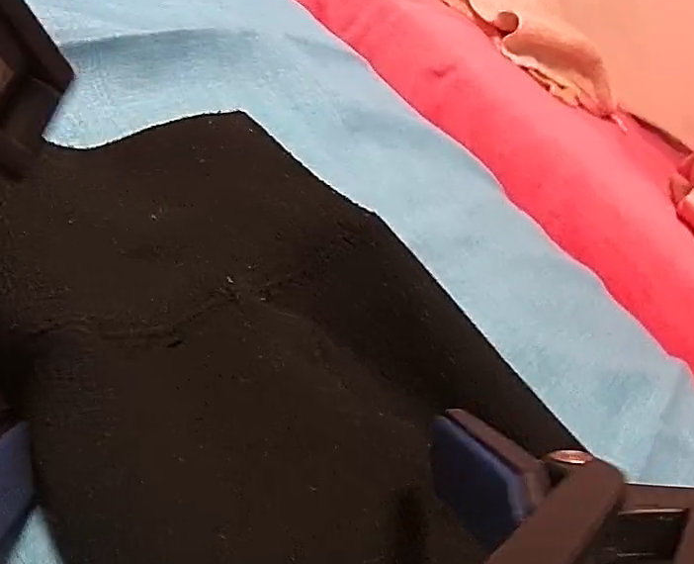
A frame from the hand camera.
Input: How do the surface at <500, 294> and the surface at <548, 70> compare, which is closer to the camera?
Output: surface at <500, 294>
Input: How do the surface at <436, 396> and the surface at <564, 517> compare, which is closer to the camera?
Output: surface at <564, 517>
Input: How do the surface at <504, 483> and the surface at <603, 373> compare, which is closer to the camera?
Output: surface at <504, 483>
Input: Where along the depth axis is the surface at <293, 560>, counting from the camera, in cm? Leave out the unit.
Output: 13.8
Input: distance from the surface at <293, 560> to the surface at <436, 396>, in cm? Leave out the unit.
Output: 8.4
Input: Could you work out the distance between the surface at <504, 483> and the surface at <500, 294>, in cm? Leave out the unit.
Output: 20.9
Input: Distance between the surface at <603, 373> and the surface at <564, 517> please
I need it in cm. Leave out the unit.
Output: 24.7
